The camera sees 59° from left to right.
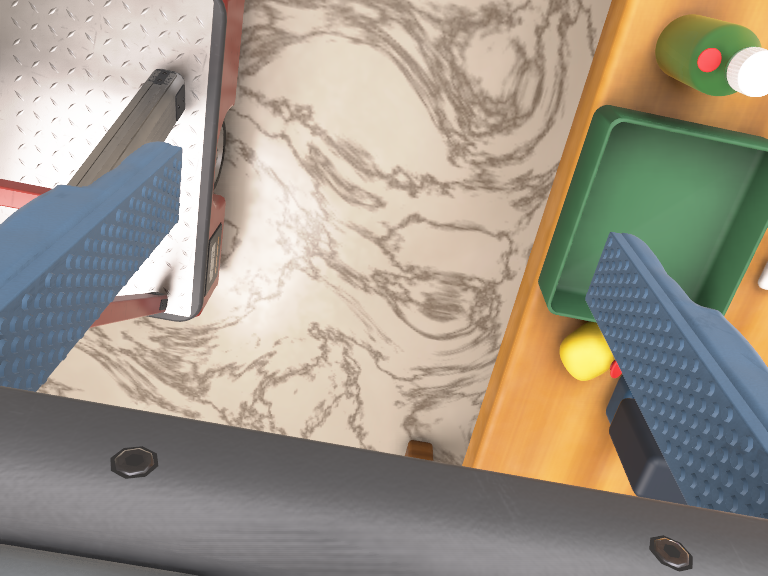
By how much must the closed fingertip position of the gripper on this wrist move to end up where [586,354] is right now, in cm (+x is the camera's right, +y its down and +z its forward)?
(16.7, 7.5, 36.2)

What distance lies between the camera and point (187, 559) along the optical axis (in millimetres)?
62

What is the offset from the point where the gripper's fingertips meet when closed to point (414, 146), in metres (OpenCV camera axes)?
(0.056, -0.252, 1.095)

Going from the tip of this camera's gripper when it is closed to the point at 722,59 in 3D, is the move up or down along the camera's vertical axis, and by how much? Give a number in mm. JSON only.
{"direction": "up", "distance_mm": 119}

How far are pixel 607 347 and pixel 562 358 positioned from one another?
3.9cm

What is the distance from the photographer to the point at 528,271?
612 millimetres

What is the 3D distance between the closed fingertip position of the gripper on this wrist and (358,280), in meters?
1.23

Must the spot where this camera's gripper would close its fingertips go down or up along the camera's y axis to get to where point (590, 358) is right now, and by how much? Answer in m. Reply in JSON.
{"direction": "down", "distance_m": 0.078}

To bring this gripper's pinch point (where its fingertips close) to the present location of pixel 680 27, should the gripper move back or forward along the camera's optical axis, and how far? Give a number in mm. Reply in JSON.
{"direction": "forward", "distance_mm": 256}

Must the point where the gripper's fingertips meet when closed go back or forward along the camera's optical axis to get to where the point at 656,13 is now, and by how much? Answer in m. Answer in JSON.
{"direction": "forward", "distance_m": 0.277}

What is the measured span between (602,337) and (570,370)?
41 mm

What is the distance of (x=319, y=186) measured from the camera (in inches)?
52.94

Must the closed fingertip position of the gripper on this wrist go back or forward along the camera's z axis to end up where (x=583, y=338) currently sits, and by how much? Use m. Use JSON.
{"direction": "forward", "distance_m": 0.361}

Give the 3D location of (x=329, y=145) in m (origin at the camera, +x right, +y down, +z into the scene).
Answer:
(-0.105, -0.274, 1.307)

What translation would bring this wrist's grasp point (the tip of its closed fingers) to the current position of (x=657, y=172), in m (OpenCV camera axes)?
(0.212, -0.072, 0.326)

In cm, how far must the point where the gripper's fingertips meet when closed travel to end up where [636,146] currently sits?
38.2

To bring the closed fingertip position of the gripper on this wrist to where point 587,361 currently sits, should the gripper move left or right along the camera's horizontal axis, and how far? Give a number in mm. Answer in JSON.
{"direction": "right", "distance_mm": 169}

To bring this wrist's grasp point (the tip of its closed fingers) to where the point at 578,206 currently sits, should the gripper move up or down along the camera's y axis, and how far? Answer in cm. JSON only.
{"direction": "up", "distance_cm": 4.2}

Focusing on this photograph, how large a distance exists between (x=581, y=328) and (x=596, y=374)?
0.145 ft

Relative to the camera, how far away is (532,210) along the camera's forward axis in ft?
4.44
